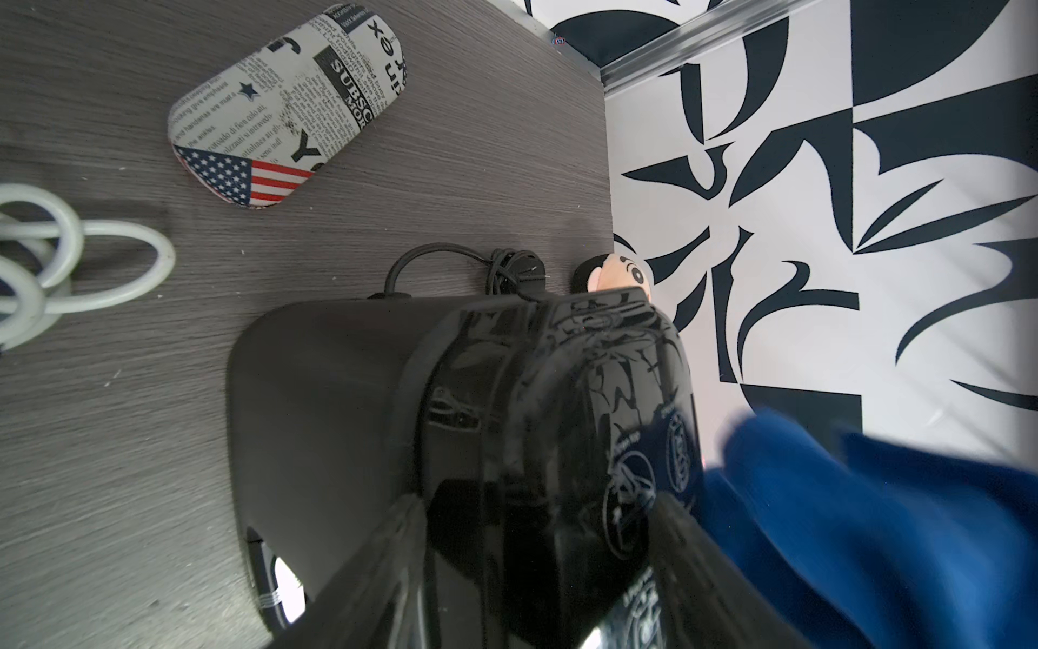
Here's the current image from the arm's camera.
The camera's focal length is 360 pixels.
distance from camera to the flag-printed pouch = 20.4 centimeters
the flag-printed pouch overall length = 16.2 centimeters
